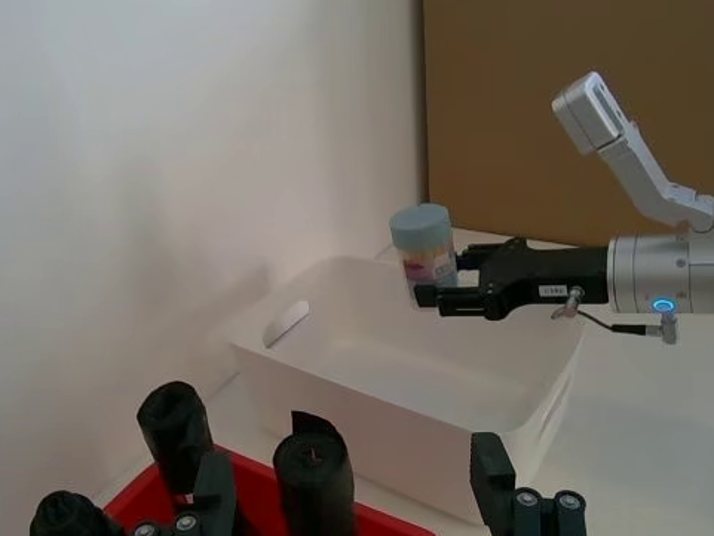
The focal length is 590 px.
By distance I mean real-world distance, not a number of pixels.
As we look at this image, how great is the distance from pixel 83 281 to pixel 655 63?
0.728 meters

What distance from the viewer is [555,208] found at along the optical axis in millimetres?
903

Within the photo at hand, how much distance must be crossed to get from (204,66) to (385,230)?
1.450 ft

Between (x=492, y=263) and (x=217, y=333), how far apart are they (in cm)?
32.4

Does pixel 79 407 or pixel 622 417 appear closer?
pixel 79 407

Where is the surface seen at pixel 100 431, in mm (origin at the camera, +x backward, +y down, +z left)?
(-537, 154, 242)

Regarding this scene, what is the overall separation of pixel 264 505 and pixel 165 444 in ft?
0.405

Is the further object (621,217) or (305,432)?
(621,217)

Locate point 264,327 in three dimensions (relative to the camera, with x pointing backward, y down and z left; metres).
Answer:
(-0.609, 0.062, 0.097)

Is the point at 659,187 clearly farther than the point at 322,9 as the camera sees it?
No

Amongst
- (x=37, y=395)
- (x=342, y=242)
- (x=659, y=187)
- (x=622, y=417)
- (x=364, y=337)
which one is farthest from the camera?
(x=342, y=242)

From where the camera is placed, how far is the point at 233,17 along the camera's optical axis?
587 mm

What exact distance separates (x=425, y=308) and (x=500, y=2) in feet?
1.776

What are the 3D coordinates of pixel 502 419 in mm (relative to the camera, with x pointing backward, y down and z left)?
(-591, 151, -145)

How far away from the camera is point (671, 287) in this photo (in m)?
0.402

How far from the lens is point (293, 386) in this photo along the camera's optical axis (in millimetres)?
520

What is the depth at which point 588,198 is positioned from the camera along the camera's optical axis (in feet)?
2.866

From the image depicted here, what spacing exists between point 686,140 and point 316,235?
501 millimetres

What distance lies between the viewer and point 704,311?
1.330 feet

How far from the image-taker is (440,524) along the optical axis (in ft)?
1.606

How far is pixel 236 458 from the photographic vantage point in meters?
0.476

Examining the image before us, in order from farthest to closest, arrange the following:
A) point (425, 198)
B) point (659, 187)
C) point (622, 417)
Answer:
point (425, 198) > point (622, 417) > point (659, 187)

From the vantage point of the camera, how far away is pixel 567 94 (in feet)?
1.260
